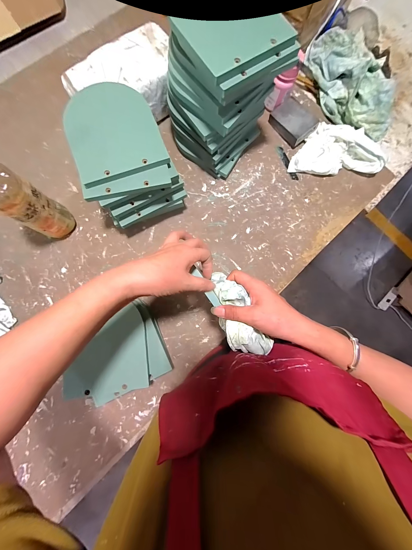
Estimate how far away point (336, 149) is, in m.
0.450
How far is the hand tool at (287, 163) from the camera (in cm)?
48.5
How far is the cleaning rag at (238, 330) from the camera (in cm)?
28.4
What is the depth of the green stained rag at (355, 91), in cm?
49.0
